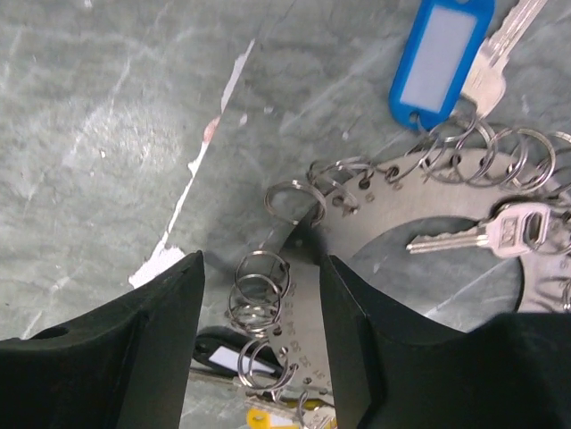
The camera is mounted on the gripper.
distance from fingertips to the blue-tagged key near (x=452, y=21) in cm? Tell me briefly.
Roughly 10.4 centimetres.

aim check on the bare key near (x=497, y=236), tolerance 5 centimetres
Answer yes or no.
no

